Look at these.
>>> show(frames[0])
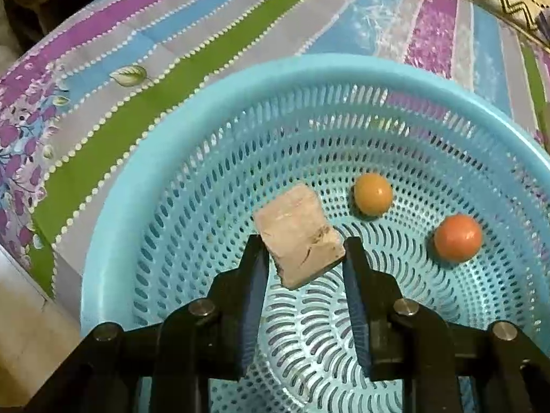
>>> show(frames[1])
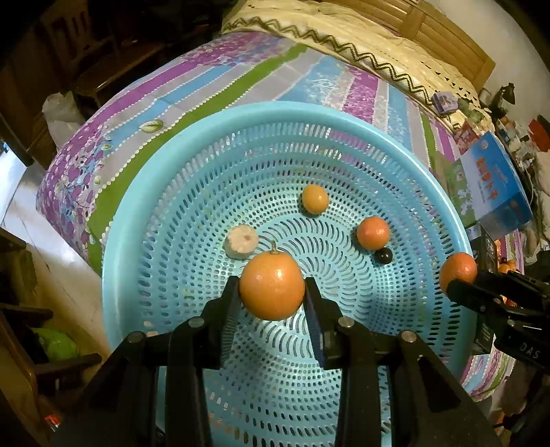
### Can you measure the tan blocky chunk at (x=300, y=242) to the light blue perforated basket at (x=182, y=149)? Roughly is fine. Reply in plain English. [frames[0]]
approx 4 inches

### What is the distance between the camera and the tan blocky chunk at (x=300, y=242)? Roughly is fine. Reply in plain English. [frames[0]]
About 4 inches from the camera.

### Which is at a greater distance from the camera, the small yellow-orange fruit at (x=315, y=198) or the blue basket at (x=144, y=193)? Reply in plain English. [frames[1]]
The small yellow-orange fruit is further.

